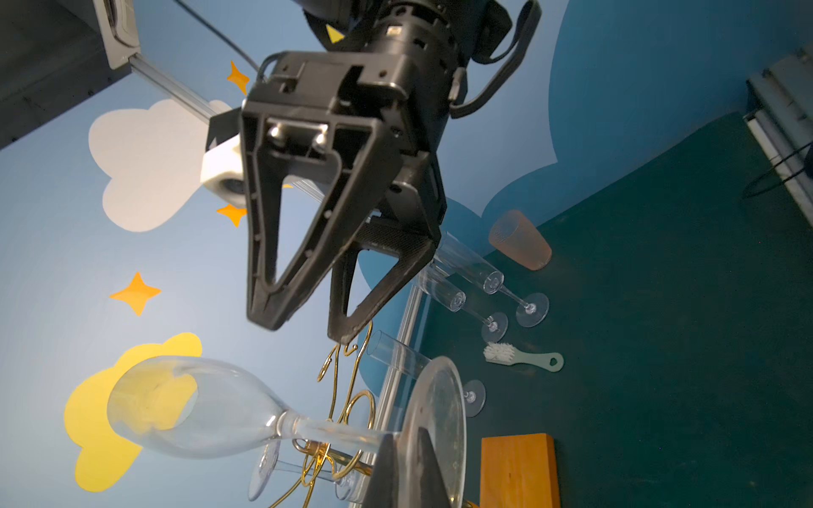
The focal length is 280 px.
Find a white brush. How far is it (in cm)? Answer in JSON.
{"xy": [501, 353], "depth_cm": 55.4}
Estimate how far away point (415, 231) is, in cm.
16.5
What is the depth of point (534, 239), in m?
0.562
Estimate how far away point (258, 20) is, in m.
0.548
